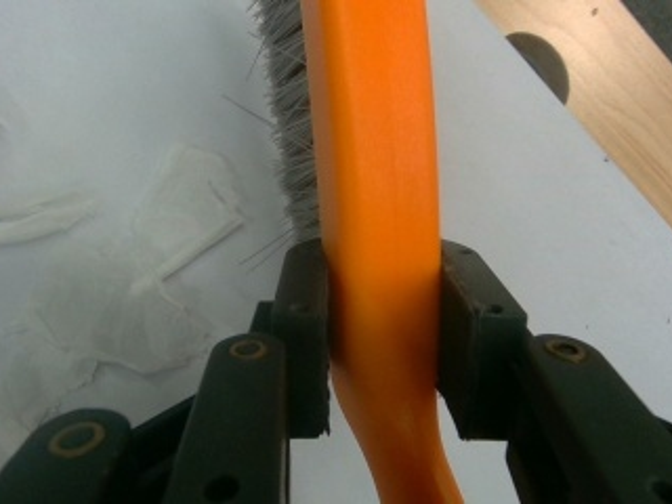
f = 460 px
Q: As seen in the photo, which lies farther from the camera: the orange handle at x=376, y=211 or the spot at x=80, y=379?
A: I think the spot at x=80, y=379.
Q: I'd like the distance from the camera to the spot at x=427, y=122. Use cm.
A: It's 8.5 cm away.
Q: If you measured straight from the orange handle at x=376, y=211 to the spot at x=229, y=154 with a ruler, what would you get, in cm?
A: It comes to 10.3 cm.
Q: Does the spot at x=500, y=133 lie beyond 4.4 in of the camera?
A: yep
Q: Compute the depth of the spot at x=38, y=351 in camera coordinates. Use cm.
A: The spot at x=38, y=351 sits about 14.9 cm away.
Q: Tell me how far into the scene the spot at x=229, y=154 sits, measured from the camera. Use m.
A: It's 0.173 m away.
